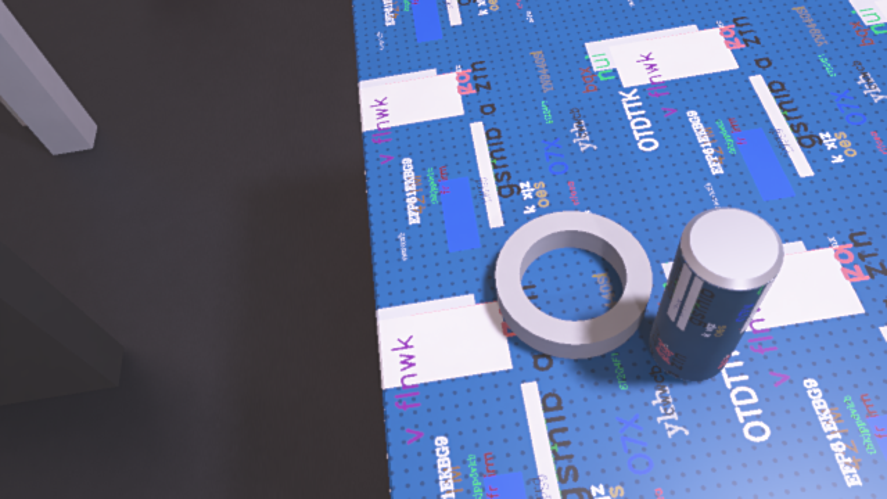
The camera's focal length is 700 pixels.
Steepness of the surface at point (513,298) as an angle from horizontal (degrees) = 0
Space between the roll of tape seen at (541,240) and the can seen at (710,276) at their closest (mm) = 9
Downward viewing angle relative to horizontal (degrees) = 57
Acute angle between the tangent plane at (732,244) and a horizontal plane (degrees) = 0
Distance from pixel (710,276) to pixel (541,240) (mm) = 171
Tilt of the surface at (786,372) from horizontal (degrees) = 0
